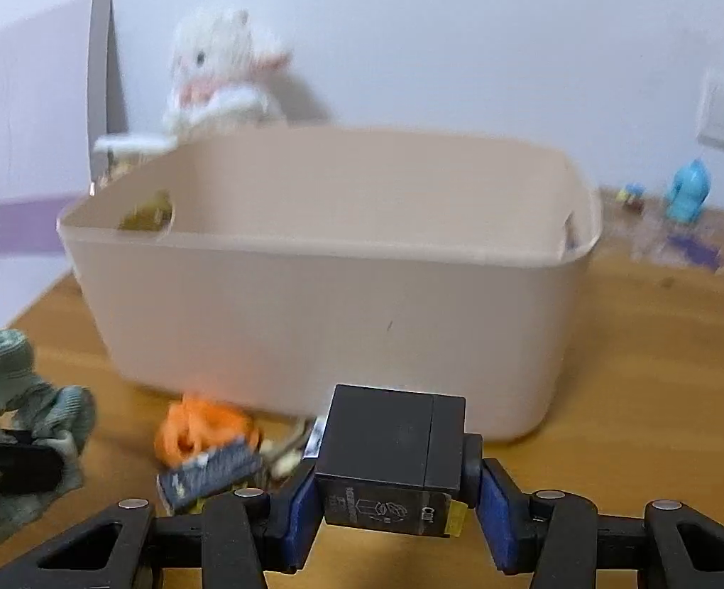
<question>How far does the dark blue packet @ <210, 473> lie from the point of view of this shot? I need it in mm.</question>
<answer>233 mm.</answer>
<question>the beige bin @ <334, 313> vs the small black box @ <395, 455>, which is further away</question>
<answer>The beige bin.</answer>
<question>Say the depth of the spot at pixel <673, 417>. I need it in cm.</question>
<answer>27.5 cm.</answer>
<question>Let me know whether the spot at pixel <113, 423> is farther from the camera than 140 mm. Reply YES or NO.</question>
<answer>YES.</answer>
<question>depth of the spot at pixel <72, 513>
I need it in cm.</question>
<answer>23.8 cm.</answer>
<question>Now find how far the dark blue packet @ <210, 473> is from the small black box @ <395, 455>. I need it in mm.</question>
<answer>142 mm.</answer>
